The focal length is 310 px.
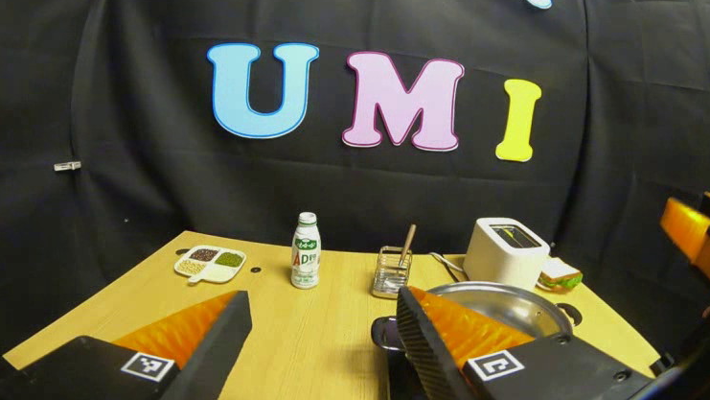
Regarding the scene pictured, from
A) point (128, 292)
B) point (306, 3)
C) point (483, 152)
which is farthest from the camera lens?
point (483, 152)

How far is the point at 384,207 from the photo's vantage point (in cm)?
92.2

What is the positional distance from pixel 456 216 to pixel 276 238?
570 mm

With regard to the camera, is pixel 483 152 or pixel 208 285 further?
pixel 483 152

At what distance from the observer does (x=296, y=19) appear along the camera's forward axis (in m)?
0.730

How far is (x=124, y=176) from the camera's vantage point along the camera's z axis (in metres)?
0.761

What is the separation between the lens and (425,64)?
0.822m

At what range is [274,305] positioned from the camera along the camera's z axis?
0.610 metres

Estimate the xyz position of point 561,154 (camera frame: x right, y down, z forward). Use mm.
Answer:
(779, -152, 953)

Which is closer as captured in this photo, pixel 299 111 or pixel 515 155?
pixel 299 111

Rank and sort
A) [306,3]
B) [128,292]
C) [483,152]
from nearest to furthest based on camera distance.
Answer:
1. [128,292]
2. [306,3]
3. [483,152]

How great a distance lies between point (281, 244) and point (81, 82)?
35.71 inches

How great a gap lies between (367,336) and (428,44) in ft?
2.924

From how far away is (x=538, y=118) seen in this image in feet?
2.986

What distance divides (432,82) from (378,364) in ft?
2.716

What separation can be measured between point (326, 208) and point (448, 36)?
2.372 ft

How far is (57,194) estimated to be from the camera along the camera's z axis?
2.084ft

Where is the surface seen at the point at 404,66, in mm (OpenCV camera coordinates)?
(157, -437, 815)

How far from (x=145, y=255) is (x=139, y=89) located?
24.01 inches

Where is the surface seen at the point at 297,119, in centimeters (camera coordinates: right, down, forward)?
(-15.9, -25.3, 81.2)

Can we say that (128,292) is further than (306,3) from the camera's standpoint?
No

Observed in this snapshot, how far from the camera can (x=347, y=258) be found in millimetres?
857

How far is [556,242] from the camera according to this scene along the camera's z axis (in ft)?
3.420
